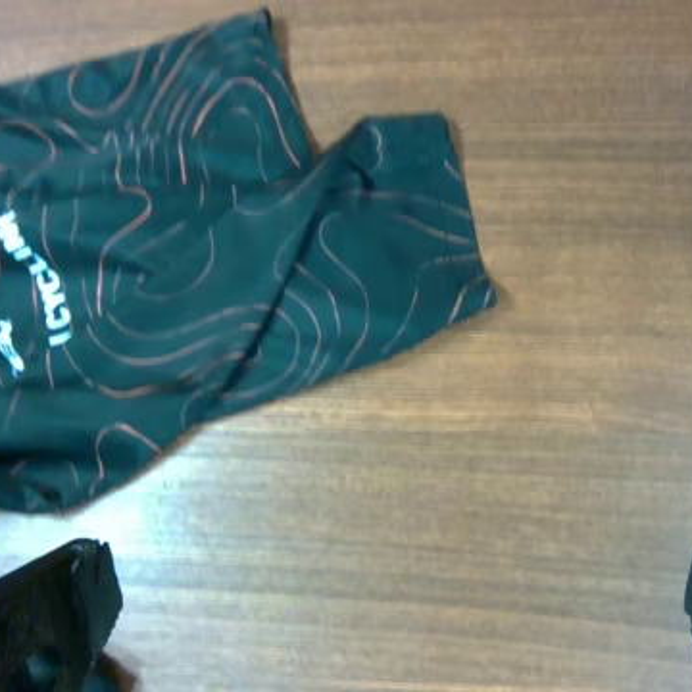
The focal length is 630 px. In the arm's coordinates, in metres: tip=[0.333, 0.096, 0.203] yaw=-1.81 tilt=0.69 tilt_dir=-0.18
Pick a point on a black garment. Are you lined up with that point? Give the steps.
Black garment: pixel (97, 268)
Going straight down, the gripper lands at: (426, 532)
Gap right in the picture ≈ -0.185 m
Gap up in the picture ≈ 0.140 m
Picture right, in the arm's axes = (cos(yaw), sin(yaw)) = (cos(-1.81), sin(-1.81)) = (-0.237, -0.972)
Picture up, in the arm's axes = (-sin(yaw), cos(yaw)) = (0.972, -0.237)
Move = gap right × picture right + gap up × picture up = -0.185 × (-0.237, -0.972) + 0.140 × (0.972, -0.237) = (0.180, 0.147) m
Target = tip + move = (0.333, 0.096) + (0.180, 0.147) = (0.513, 0.243) m
Distance to move = √(0.180² + 0.147²) = 0.232 m
Lined up (within 0.02 m)? 0.232 ≥ 0.02, so no
